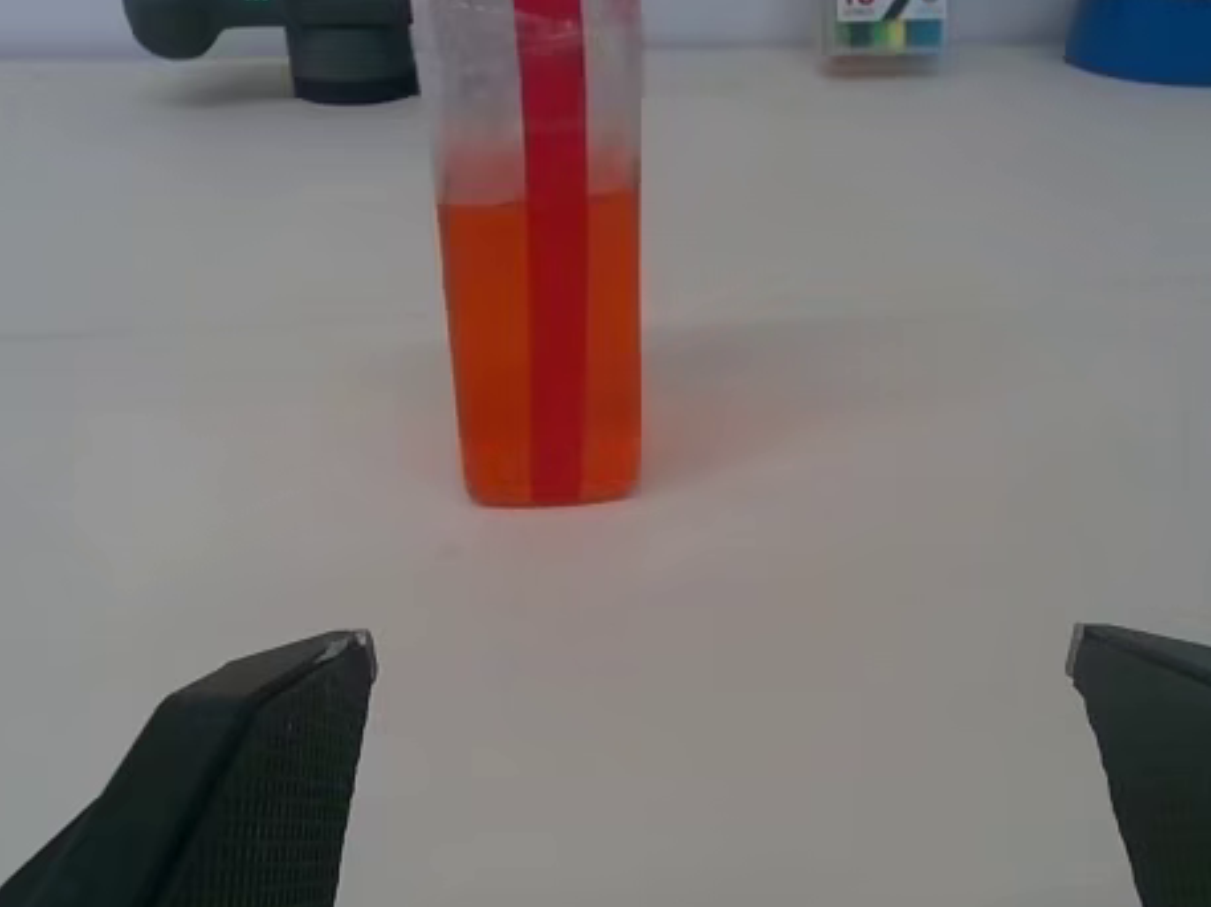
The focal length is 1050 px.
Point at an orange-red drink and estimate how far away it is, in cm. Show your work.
Location: (544, 343)
Edge pixels: (439, 219), (638, 212)
Span in pixels = √((638 - 439)² + (219 - 212)²) = 199 px
True span ≈ 3.9 cm
Distance = focal length × true span / span in pixels = 1050 × 3.9 / 199 = 20.6 cm
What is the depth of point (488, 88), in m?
0.192
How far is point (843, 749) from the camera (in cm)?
17.9
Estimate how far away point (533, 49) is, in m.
0.189
